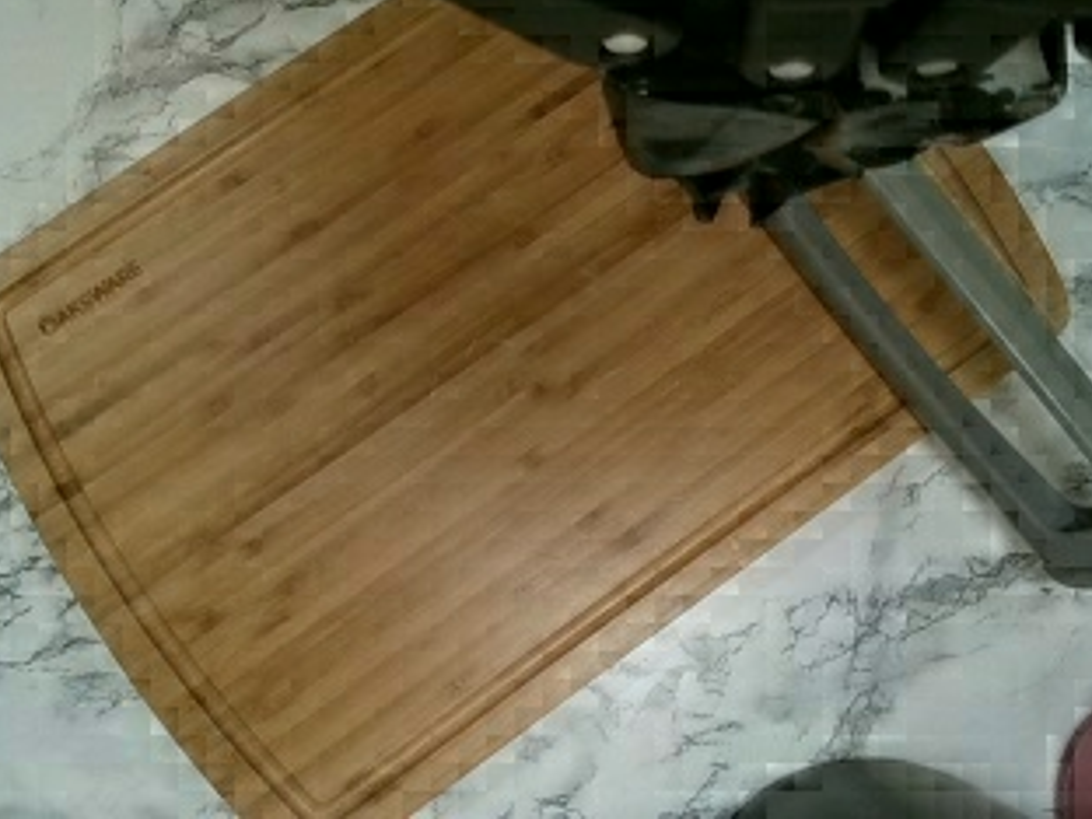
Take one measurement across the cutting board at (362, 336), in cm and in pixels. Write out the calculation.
Real span ≈ 29.6 cm
Edge pixels: (202, 121), (606, 663)
Apparent span = √((606 - 202)² + (663 - 121)²) = 676 px
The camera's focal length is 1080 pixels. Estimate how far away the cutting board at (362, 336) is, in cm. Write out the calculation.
Depth = focal length · real span / apparent span = 1080 · 29.6 / 676 = 47.3 cm
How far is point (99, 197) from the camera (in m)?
0.481
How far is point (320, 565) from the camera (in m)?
0.449
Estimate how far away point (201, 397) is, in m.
0.462
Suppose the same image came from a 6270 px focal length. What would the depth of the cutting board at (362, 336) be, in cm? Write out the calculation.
Depth = focal length · real span / apparent span = 6270 · 29.6 / 676 = 274.5 cm
